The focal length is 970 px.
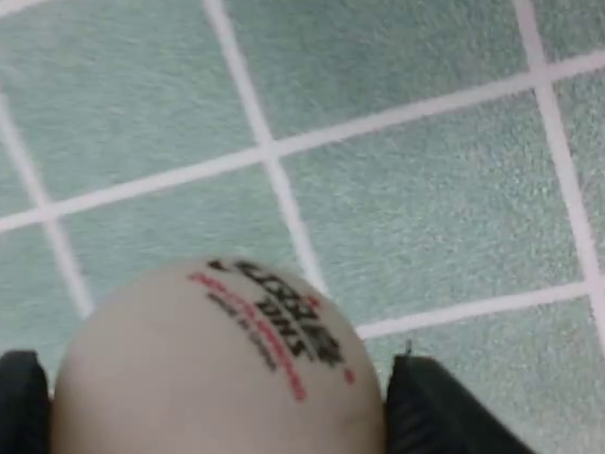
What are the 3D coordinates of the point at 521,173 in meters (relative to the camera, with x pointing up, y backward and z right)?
(0.009, -0.170, 0.037)

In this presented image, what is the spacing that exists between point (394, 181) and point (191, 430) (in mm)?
85

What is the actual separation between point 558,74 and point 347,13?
3.5 centimetres

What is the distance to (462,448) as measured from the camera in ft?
0.308

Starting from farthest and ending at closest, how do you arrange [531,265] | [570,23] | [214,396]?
1. [531,265]
2. [570,23]
3. [214,396]

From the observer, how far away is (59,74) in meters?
0.172

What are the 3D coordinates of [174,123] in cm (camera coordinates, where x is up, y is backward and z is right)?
(1.9, -17.4, -2.3)

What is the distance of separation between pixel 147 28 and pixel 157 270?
6.7 cm

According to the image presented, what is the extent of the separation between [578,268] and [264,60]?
6.6 centimetres

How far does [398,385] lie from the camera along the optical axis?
0.111 metres

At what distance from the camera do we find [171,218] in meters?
0.183

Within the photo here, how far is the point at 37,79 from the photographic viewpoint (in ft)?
0.568

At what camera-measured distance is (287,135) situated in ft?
0.564

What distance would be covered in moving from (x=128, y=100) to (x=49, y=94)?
0.015m

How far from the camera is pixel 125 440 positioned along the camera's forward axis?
10.0 centimetres

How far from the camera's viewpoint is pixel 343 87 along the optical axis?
6.57 inches

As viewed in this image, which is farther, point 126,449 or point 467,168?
point 467,168

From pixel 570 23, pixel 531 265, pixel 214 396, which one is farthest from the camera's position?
pixel 531 265

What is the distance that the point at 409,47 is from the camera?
0.162 m

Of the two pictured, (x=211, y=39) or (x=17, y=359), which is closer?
(x=17, y=359)

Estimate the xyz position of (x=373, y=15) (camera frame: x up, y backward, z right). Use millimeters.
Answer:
(35, -161, 12)

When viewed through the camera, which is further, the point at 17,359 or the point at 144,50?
the point at 144,50

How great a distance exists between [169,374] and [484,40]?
86 mm
